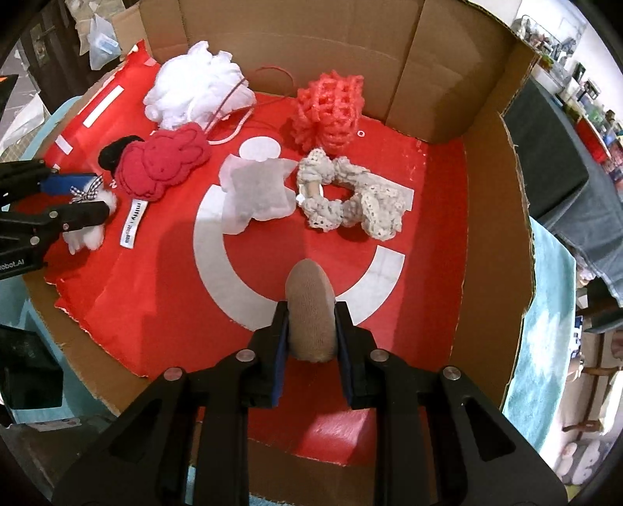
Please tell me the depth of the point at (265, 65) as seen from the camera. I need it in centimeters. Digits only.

17.0

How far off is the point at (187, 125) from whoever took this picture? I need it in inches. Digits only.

5.5

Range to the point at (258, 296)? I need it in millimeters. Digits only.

131

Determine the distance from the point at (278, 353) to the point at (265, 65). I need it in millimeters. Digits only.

225

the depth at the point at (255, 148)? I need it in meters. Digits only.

0.170

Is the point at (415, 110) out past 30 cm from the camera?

no

